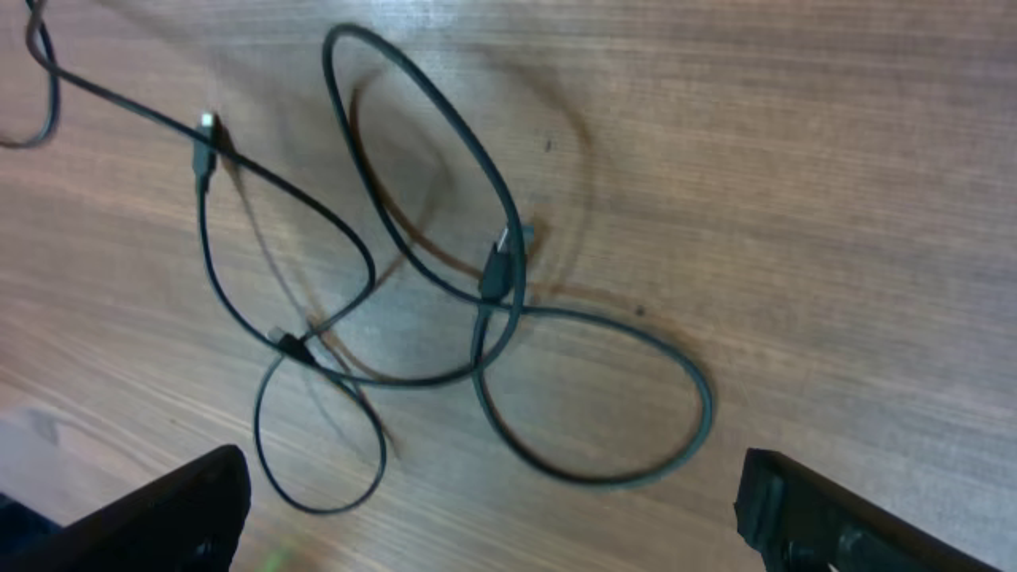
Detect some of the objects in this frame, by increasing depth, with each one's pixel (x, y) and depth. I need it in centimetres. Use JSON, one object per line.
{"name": "black USB cable", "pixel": [499, 305], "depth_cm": 23.0}
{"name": "black USB cable", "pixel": [48, 127], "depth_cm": 31.5}

